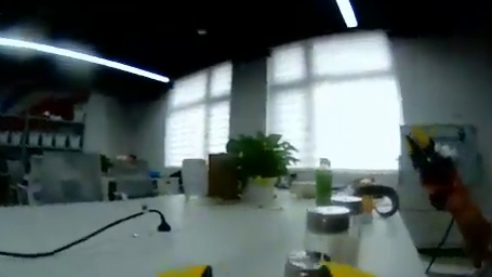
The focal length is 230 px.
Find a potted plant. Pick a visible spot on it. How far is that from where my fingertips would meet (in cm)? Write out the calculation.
Where the fingertips would meet: at (263, 254), depth ≈ 12.4 cm
Potted plant: at (263, 158), depth ≈ 110.6 cm
Ahead = object depth - fingertip depth = 110.6 - 12.4 = 98.2 cm
Right of the fingertips ≈ -1.8 cm
Down from the fingertips ≈ -9.2 cm
Distance = √(ahead² + right² + down²) = √(98.2² + (-1.8)² + (-9.2)²) = 98.6 cm
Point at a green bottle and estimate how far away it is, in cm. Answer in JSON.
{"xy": [322, 175], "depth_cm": 81.2}
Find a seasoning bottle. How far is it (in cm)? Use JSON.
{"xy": [328, 223], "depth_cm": 24.8}
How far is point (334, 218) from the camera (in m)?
0.248
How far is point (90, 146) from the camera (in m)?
3.769
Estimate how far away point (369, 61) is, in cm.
236.2
